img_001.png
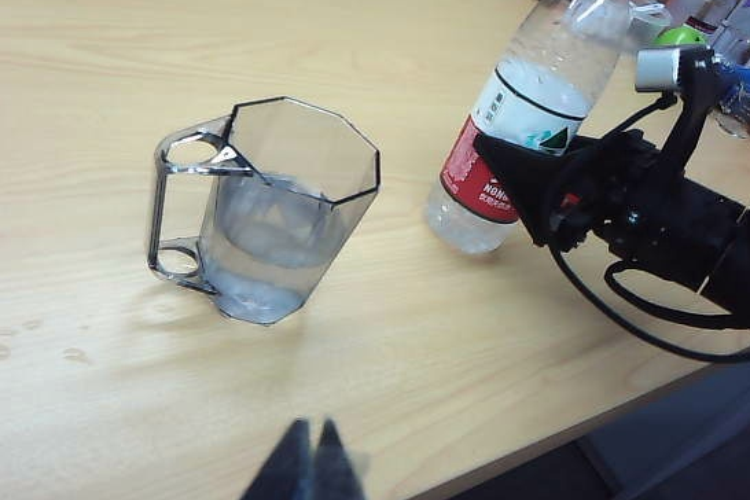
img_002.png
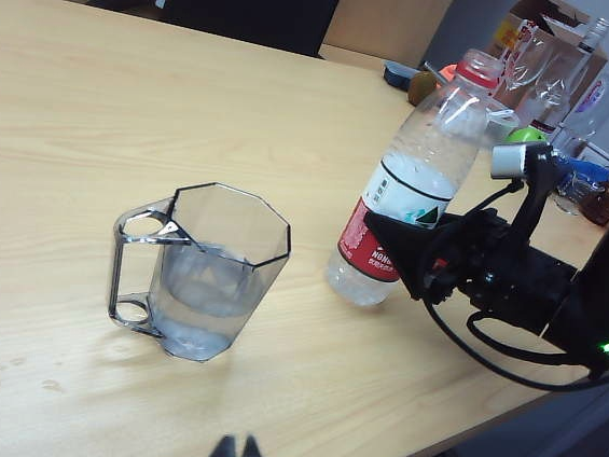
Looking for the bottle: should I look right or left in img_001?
right
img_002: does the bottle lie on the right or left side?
right
